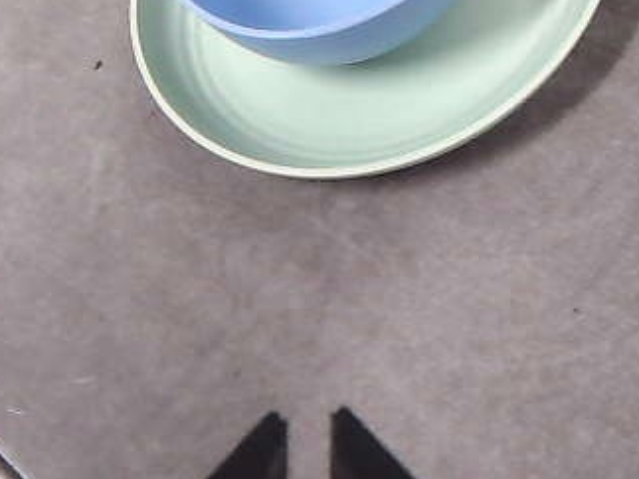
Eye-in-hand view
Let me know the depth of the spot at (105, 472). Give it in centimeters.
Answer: 33.4 cm.
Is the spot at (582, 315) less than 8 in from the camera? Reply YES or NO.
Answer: NO.
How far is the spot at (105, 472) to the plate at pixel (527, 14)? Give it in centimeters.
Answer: 23.6 cm.
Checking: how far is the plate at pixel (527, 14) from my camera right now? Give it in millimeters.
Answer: 344 mm.
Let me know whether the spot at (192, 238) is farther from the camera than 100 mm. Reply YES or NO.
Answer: YES.
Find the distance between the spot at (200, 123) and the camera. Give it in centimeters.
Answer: 35.3 cm.
